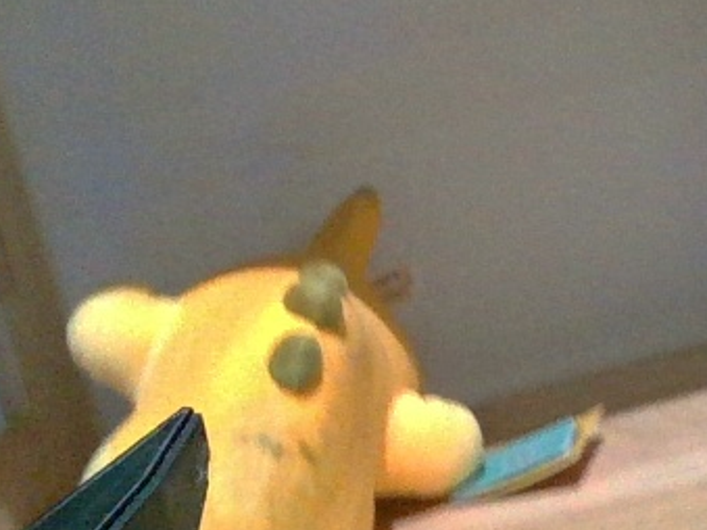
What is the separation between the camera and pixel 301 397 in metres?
0.30

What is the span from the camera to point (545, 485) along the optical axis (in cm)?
37.6

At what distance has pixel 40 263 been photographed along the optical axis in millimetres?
560

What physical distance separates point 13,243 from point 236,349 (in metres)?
0.28

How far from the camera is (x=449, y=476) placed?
0.39 metres

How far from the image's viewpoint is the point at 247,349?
31.6 centimetres

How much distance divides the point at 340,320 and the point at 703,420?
20.0 centimetres

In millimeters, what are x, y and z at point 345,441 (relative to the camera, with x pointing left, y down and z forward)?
(2, 65, 313)

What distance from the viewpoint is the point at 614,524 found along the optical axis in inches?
12.57

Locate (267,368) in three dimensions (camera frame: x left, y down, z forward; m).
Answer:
(0.030, 0.037, 0.306)

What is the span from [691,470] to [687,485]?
0.01 m

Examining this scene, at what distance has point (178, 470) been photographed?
0.313ft

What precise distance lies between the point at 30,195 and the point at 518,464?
36.4 cm

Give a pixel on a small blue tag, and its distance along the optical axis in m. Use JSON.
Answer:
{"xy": [526, 462], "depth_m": 0.390}

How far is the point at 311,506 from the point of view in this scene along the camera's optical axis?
0.28 metres
